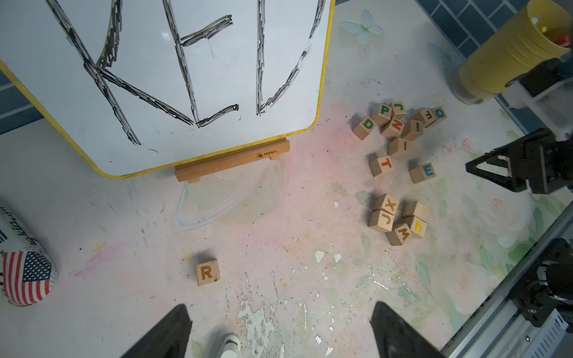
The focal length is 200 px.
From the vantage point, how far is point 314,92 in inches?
12.41

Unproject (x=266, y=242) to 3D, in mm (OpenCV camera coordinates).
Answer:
(-25, 85, 357)

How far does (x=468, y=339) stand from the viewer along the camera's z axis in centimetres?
37.0

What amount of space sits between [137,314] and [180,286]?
0.07 metres

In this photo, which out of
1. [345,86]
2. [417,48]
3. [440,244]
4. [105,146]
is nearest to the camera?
[105,146]

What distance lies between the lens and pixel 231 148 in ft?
1.08

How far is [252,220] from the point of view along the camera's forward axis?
1.190ft

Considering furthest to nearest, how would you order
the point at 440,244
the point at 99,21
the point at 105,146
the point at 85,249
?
the point at 440,244 > the point at 85,249 > the point at 105,146 > the point at 99,21

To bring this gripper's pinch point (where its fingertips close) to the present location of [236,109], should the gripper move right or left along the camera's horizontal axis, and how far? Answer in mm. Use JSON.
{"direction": "left", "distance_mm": 64}

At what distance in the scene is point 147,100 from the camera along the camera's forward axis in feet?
0.80

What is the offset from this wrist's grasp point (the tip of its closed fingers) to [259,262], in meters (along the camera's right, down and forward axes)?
(-0.036, 0.065, 0.252)

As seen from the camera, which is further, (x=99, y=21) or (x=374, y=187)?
(x=374, y=187)

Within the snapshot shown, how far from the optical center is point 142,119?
0.832 ft

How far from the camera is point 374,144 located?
434 millimetres

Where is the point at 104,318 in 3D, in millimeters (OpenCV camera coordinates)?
(-263, 177, 300)

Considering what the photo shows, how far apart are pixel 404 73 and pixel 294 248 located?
19.11 inches

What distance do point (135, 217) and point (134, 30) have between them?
254mm

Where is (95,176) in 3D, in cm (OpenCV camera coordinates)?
(-31.3, -2.4, 34.2)

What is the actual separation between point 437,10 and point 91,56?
2.708ft

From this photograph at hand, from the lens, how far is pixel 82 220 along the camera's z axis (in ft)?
1.07

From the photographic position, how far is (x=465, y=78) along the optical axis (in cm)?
46.7

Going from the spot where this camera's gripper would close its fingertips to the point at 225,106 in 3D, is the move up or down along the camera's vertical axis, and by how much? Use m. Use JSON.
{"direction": "up", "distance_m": 0.162}

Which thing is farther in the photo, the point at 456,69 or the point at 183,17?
the point at 456,69

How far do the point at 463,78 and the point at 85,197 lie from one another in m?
0.81

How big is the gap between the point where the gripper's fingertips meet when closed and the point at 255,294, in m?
0.27

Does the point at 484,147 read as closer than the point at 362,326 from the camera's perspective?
No

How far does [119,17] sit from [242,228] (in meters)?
0.29
